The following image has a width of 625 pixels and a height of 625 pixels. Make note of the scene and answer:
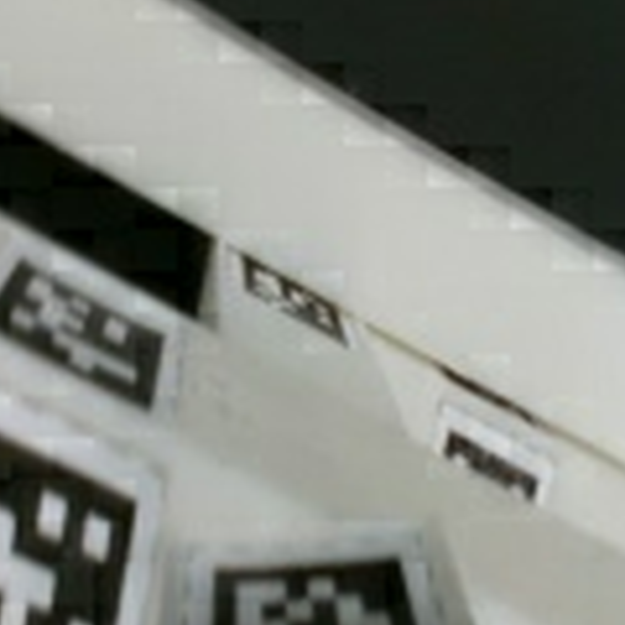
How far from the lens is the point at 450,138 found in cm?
18.7

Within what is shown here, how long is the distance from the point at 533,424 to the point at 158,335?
0.293 feet

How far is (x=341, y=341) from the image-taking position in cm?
15.1

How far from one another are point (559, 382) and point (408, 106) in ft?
0.156

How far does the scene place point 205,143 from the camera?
155 mm

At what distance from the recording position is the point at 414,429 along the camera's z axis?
166 mm

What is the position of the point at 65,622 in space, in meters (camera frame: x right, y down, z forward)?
(-0.028, 0.020, 0.091)

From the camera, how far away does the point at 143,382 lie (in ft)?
0.320

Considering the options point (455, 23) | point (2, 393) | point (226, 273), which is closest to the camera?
point (2, 393)

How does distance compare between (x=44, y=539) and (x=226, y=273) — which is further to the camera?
(x=226, y=273)

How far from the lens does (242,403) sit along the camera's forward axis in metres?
0.106

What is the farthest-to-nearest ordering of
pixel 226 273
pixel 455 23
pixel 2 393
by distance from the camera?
pixel 455 23
pixel 226 273
pixel 2 393

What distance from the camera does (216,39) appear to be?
0.501ft

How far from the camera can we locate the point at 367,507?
3.95 inches

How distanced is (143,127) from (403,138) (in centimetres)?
5.0

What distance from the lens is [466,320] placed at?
0.164 meters

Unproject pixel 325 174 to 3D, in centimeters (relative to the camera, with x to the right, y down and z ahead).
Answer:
(0.2, -1.5, 15.7)

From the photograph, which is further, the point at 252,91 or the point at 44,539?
the point at 252,91

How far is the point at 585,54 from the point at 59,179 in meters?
0.117

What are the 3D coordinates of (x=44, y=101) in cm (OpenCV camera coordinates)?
(-5.0, -2.2, 15.1)

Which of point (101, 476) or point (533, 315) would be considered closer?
point (101, 476)

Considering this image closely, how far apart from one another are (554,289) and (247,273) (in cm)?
6.0
